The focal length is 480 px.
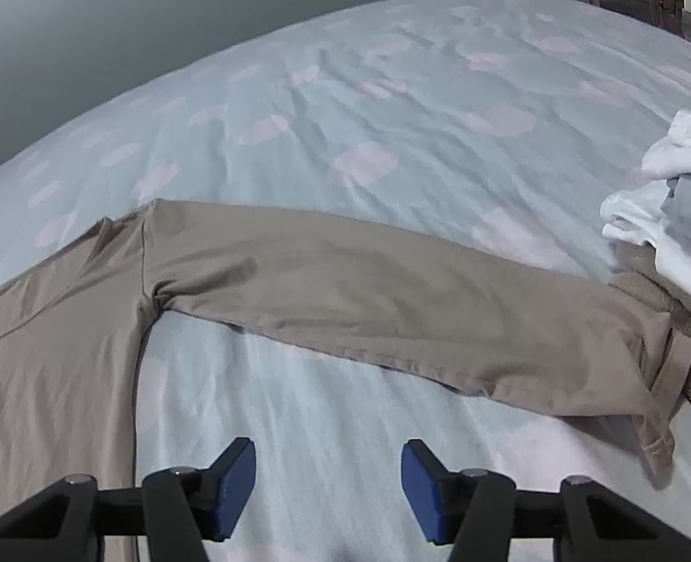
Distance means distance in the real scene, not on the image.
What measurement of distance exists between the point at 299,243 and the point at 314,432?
162mm

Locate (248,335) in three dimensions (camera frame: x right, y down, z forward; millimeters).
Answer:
(-62, 34, 304)

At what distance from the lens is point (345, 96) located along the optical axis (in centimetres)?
55.5

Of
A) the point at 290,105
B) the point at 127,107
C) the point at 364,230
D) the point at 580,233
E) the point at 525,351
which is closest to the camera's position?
the point at 525,351

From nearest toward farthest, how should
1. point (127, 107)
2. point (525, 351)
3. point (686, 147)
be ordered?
point (686, 147)
point (525, 351)
point (127, 107)

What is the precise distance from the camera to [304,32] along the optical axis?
0.915 m

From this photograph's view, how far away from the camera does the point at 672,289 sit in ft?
0.708

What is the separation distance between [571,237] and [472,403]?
14.5 centimetres

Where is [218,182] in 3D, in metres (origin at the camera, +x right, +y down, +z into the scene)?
(-0.127, -0.102, 0.470)

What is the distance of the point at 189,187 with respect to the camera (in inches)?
19.03

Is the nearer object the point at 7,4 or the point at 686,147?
the point at 686,147

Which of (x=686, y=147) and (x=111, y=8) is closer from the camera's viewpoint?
(x=686, y=147)

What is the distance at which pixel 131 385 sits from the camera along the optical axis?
11.48 inches

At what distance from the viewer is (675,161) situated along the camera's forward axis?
0.191 metres

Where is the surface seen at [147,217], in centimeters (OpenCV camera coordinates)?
(-19.7, -6.8, 45.0)

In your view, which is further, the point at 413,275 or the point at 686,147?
the point at 413,275

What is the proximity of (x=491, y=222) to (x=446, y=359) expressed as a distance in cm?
12.4

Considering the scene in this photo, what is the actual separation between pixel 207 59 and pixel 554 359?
101.6cm

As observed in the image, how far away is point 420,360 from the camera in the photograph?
256 mm

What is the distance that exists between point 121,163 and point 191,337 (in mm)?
417

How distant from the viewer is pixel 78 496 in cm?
7.2

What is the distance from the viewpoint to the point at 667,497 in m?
0.165

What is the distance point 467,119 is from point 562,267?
0.741ft
